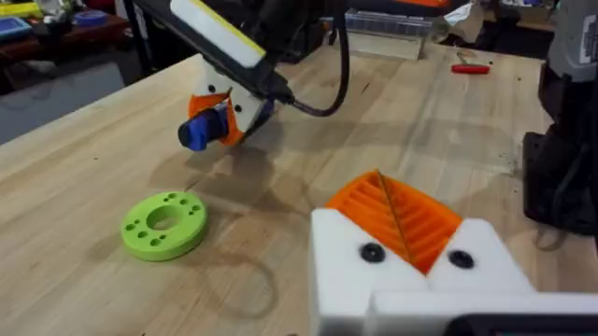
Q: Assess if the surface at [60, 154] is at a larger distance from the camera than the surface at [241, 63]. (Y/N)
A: Y
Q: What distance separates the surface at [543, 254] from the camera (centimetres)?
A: around 35.7 centimeters
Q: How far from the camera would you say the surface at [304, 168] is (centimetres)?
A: around 47.1 centimeters
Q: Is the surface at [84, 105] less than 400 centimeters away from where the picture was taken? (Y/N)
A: Y
